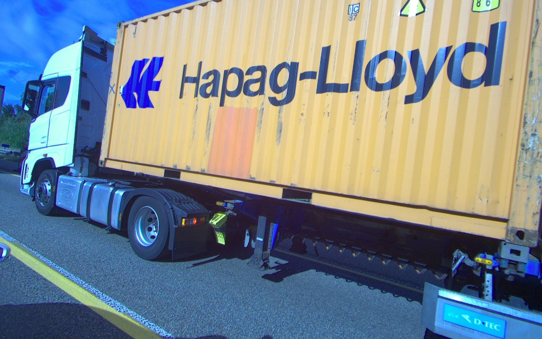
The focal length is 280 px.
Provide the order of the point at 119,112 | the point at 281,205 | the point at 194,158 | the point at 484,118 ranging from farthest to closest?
the point at 119,112, the point at 281,205, the point at 194,158, the point at 484,118

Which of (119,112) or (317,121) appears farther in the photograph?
(119,112)

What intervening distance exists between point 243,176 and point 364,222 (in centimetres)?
168

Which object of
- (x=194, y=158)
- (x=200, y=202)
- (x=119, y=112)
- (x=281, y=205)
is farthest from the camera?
(x=119, y=112)

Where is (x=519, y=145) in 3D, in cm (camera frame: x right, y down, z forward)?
(190, -24, 214)

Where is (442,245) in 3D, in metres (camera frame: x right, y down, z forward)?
(1.95, 0.76, 3.19)

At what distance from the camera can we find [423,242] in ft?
10.9

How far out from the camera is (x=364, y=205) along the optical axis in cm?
272

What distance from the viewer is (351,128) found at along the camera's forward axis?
2.81m

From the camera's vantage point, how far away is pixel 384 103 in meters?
2.65

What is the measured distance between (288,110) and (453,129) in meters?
1.60

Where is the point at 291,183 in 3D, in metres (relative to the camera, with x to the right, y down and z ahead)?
(0.21, 0.06, 3.12)

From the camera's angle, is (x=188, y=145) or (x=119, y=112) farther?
(x=119, y=112)

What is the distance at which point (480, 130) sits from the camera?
2.27 meters

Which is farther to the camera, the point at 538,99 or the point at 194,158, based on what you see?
the point at 194,158

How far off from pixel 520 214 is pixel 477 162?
466 mm

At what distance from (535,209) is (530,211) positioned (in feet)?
0.09

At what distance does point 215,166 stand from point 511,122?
3027 mm

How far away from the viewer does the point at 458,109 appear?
92.0 inches

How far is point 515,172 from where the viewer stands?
2.15 meters

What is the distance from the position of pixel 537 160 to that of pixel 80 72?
710cm

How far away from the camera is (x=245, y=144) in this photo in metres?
3.44

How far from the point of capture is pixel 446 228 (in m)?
2.34
